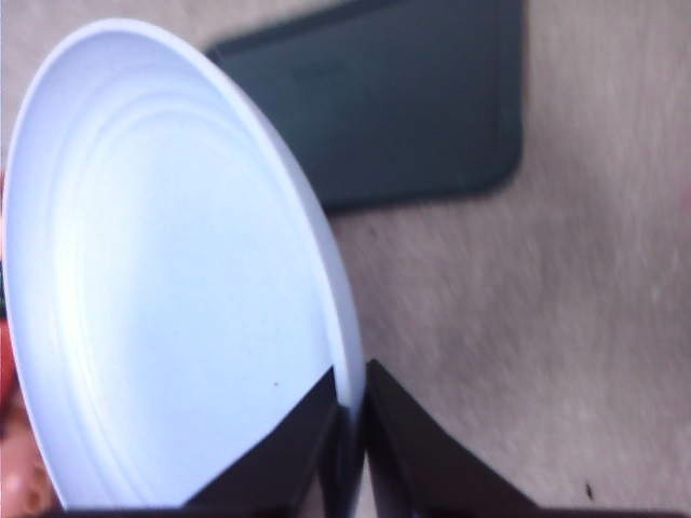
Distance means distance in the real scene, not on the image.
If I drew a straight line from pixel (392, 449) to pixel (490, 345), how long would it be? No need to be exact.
roughly 17 centimeters
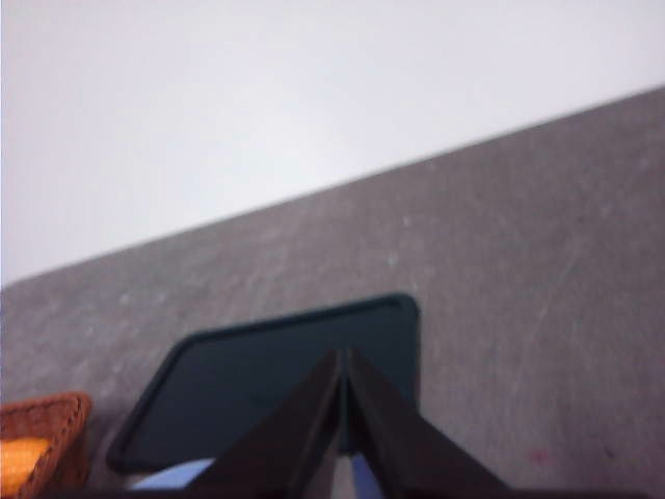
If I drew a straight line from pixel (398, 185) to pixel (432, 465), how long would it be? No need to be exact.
roughly 63 centimeters
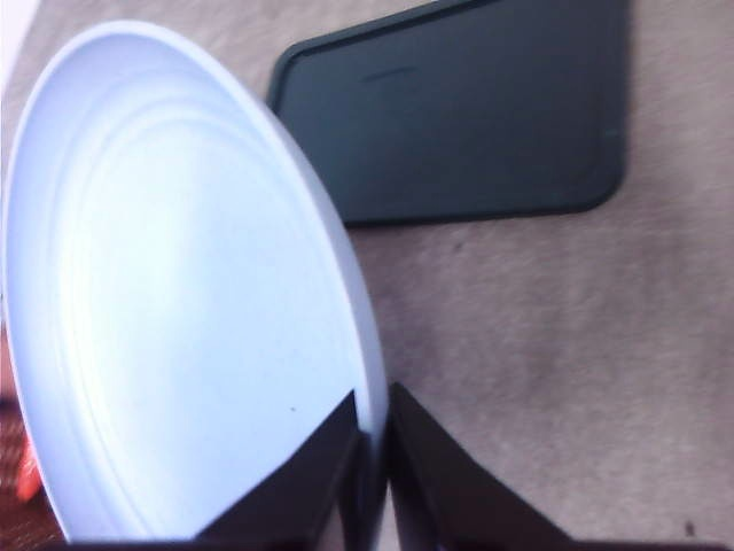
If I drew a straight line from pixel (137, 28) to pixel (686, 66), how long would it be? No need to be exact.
roughly 25 centimeters
